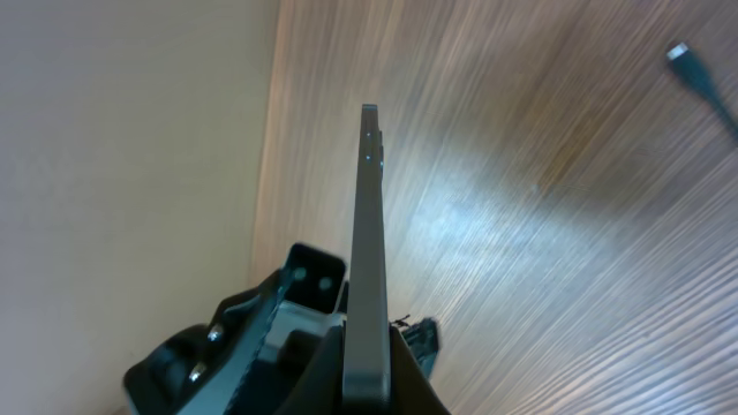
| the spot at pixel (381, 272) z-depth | 87 millimeters |
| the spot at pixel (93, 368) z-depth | 609 millimeters |
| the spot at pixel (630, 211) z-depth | 301 millimeters |
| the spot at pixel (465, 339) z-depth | 465 millimeters |
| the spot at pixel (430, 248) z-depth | 453 millimeters |
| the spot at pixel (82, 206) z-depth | 434 millimeters |
